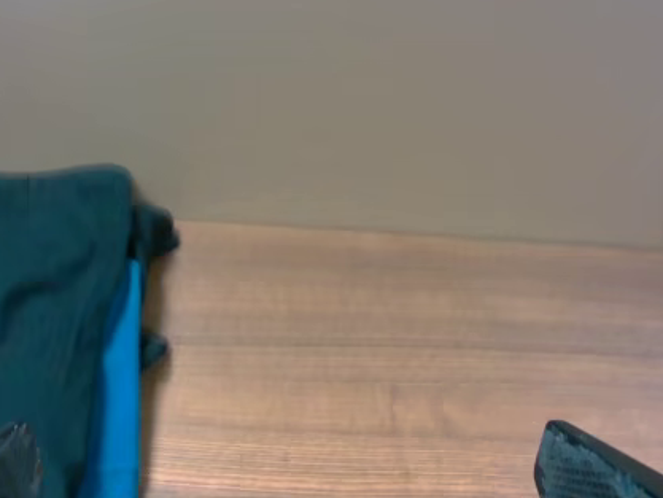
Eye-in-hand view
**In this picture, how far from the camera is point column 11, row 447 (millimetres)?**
Maybe 82 millimetres.

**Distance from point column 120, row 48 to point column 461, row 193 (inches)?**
They're about 16.1 inches apart.

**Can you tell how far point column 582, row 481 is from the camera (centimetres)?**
Depth: 8.3 centimetres.

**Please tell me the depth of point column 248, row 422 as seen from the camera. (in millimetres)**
Roughly 338 millimetres.

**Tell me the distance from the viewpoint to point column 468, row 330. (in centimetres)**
About 47.0 centimetres from the camera.

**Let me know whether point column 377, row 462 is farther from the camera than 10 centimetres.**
yes

